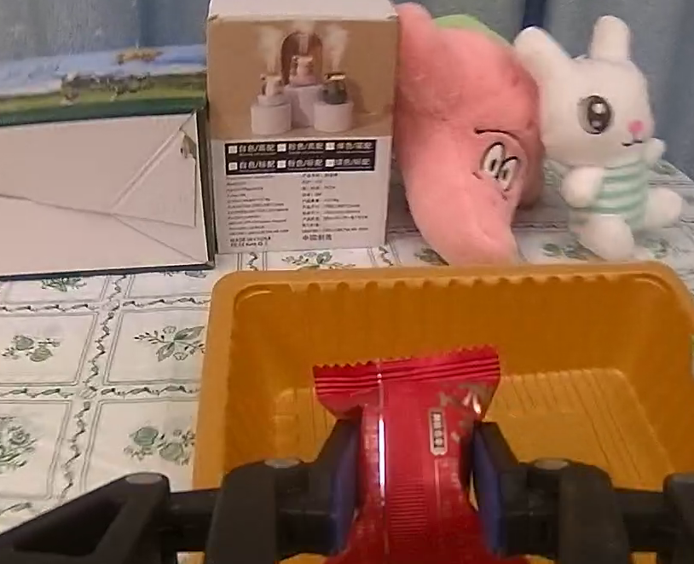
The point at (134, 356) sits 382 millimetres from the camera.
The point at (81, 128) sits 392 millimetres from the camera.
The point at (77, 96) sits 416 millimetres from the camera.
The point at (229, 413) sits 265 millimetres from the camera.
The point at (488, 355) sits 163 millimetres from the camera.
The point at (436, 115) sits 466 millimetres from the camera.
